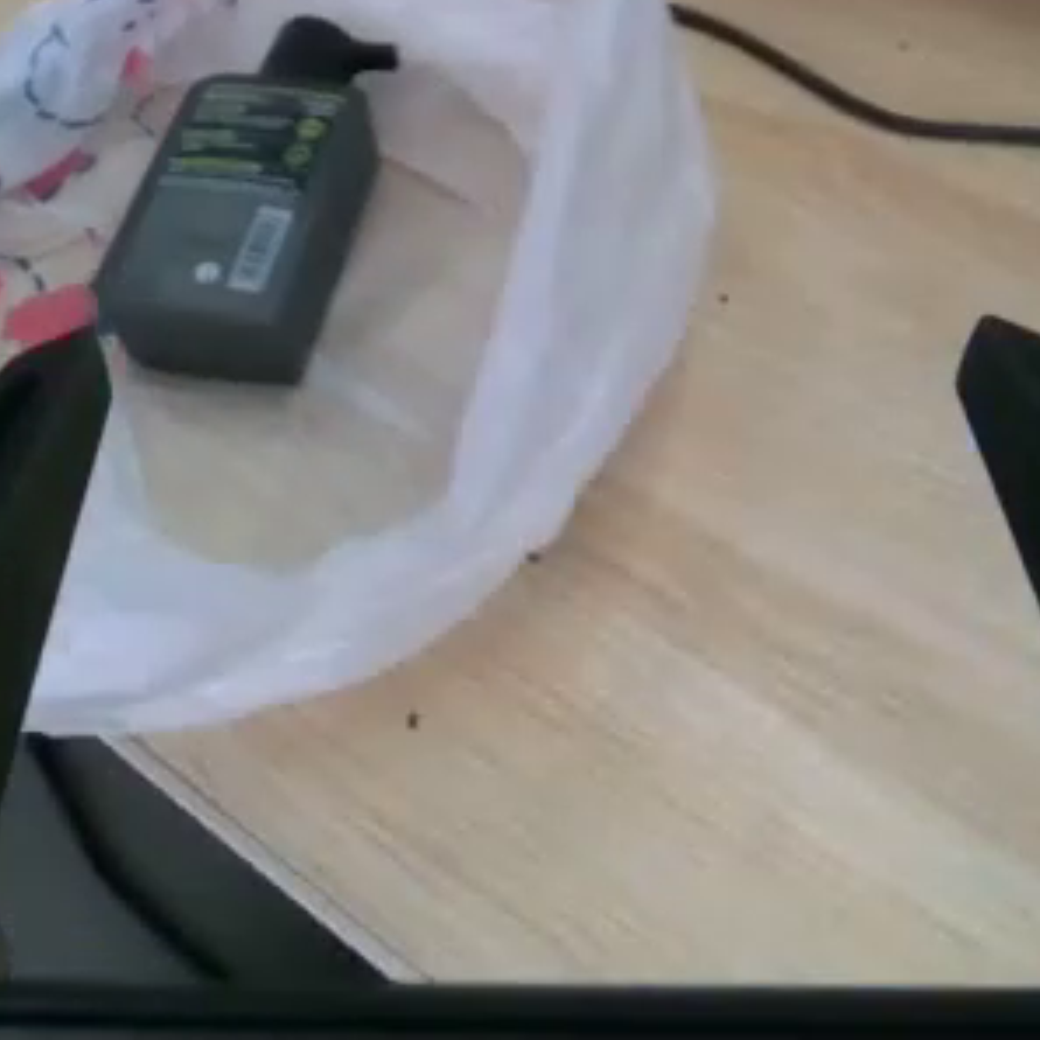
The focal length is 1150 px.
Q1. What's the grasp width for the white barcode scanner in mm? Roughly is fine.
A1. 69

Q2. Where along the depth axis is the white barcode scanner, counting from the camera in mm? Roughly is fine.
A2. 338

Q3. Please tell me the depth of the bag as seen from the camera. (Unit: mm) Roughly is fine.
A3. 325

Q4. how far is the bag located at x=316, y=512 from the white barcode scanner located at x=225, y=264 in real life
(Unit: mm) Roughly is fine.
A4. 79

